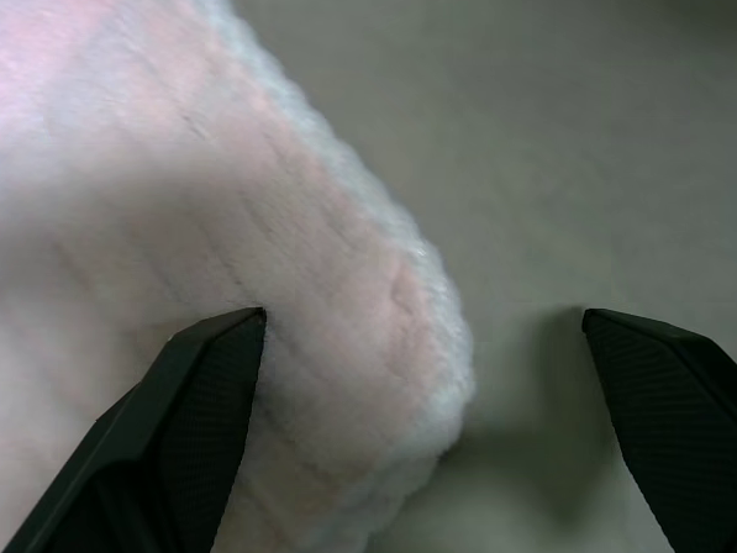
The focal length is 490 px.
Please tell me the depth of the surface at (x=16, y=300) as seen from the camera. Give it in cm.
9.6
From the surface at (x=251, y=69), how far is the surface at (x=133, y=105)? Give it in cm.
2.6
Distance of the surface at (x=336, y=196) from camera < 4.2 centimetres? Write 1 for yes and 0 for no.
0
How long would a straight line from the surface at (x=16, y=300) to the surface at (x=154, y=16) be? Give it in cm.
6.6
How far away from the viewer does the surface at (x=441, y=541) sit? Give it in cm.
8.9
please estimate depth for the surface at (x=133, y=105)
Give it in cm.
10.3
